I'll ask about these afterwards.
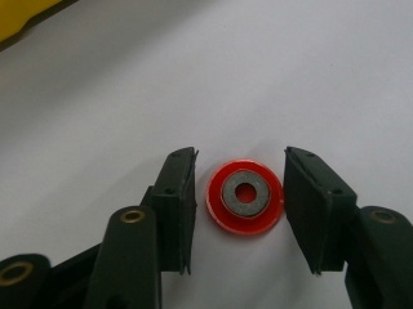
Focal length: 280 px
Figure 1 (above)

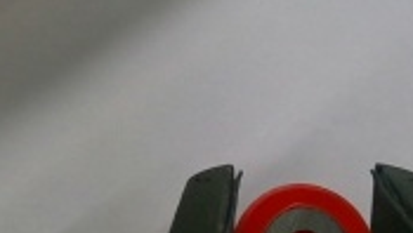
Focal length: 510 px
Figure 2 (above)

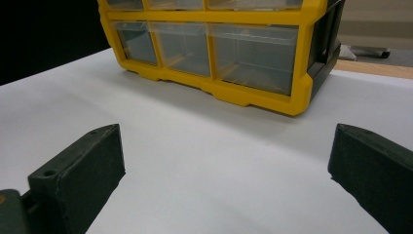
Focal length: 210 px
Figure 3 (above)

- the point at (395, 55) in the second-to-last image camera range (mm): 168
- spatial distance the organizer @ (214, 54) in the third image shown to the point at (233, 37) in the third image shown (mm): 51
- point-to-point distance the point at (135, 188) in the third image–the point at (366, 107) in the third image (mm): 280
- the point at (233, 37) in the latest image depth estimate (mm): 247
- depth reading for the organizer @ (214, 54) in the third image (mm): 294
